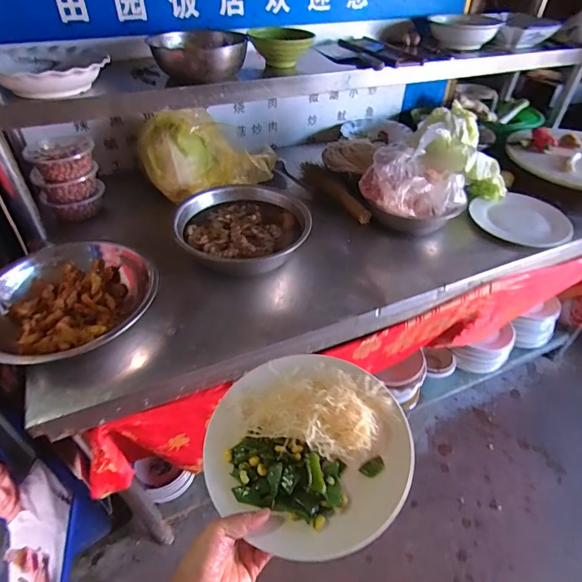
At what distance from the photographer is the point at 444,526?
127.2 cm

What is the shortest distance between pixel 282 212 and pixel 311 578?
1030mm

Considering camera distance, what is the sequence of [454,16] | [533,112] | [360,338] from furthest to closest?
1. [533,112]
2. [454,16]
3. [360,338]

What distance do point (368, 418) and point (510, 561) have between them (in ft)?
3.700

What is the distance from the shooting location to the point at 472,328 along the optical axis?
3.730ft

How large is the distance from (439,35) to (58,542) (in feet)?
5.848

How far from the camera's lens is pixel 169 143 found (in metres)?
1.031

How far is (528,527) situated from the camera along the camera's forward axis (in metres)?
1.248

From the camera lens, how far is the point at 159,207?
1274 millimetres

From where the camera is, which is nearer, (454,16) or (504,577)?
(504,577)

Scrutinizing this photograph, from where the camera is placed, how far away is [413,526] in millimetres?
1266

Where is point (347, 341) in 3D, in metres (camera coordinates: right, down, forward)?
(0.122, 0.109, 0.850)

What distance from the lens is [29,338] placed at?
69.1cm

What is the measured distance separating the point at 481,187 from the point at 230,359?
890 mm

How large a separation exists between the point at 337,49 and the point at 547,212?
788 mm

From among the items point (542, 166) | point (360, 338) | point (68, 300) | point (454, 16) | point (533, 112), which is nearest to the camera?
point (68, 300)

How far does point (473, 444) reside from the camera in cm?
147.9

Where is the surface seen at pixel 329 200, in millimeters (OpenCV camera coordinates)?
(108, -258, 1113)

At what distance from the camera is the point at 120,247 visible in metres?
0.764

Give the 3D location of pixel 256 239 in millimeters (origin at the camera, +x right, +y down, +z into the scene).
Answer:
(-77, -116, 881)

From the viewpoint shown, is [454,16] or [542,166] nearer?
[542,166]

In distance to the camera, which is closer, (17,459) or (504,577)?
(17,459)

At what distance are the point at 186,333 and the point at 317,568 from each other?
0.853m
